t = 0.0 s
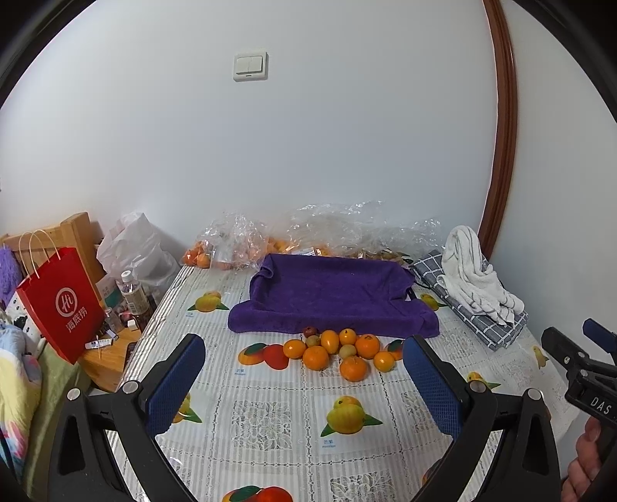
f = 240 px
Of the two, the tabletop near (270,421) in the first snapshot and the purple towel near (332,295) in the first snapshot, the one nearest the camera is the tabletop.
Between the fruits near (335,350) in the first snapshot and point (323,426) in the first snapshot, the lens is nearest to point (323,426) in the first snapshot.
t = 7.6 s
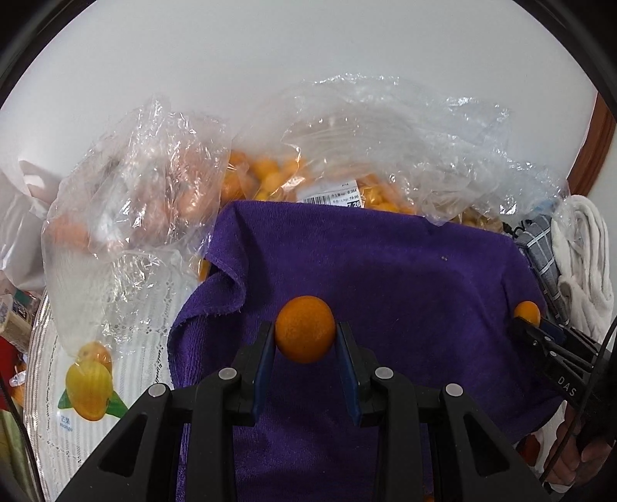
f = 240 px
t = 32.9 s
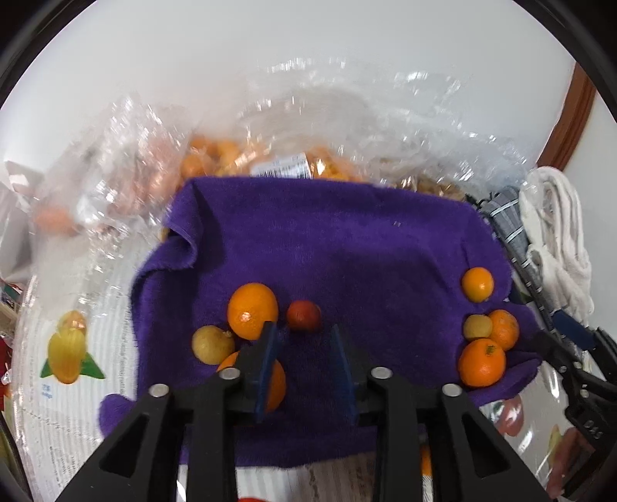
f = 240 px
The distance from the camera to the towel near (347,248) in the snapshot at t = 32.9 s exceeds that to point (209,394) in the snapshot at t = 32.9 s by 144 mm.
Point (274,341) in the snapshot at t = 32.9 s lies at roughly 100 mm from the camera.
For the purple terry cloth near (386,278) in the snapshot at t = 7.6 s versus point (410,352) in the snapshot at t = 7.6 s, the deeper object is the purple terry cloth near (386,278) in the snapshot at t = 7.6 s.
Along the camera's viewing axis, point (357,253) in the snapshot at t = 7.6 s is 200 mm out.
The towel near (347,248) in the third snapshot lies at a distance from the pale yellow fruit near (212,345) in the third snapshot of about 137 mm.
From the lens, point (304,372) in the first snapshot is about 343 mm away.
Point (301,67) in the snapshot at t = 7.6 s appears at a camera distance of 180 mm.
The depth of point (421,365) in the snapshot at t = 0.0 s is 90 mm.
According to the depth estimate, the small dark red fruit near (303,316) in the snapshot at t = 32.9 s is 144 mm from the camera.
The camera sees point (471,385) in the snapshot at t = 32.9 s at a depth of 130 mm.
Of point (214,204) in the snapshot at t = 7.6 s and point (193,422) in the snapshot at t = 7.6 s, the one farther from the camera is point (214,204) in the snapshot at t = 7.6 s.
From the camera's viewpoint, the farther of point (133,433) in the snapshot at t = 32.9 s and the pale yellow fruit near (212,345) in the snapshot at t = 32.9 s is the pale yellow fruit near (212,345) in the snapshot at t = 32.9 s.
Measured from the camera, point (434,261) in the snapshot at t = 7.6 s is 209 mm away.
